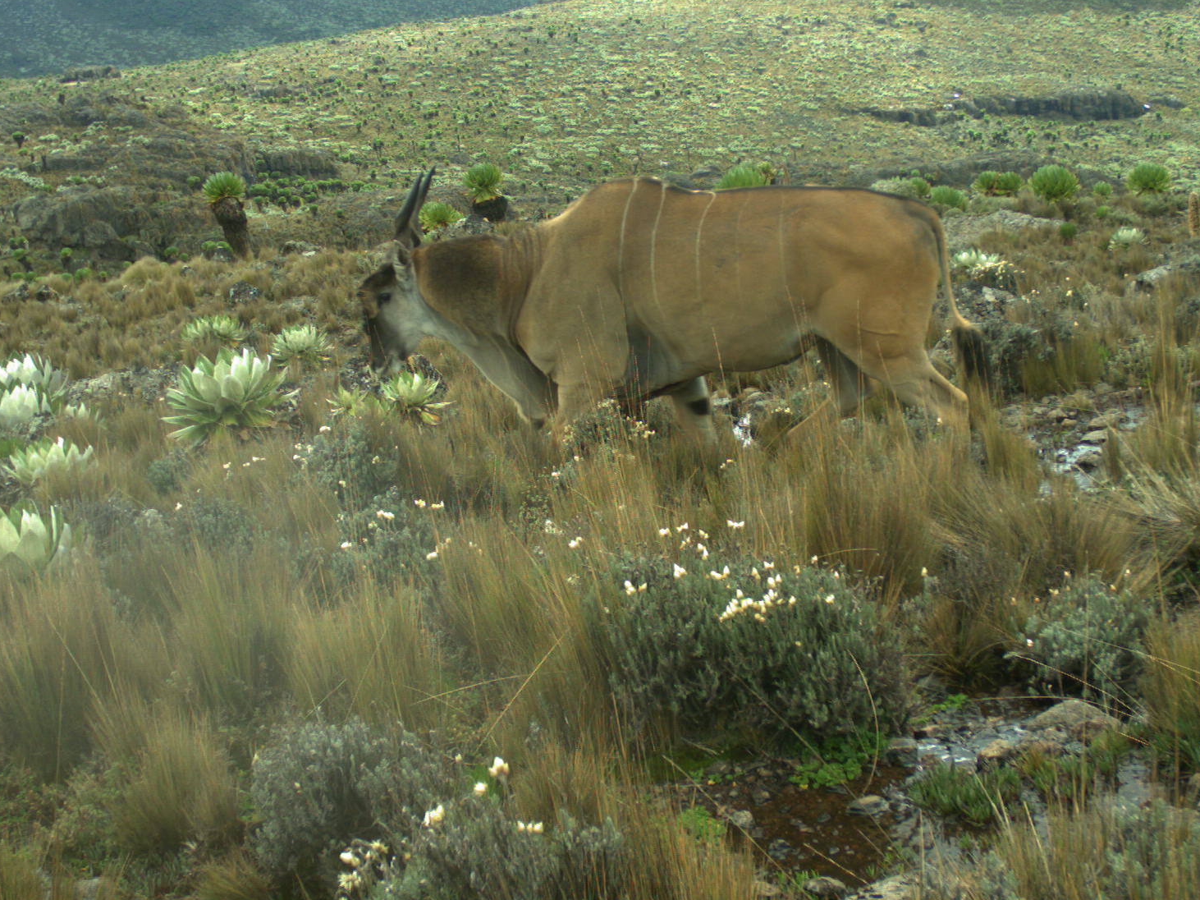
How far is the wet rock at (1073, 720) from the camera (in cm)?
292.8
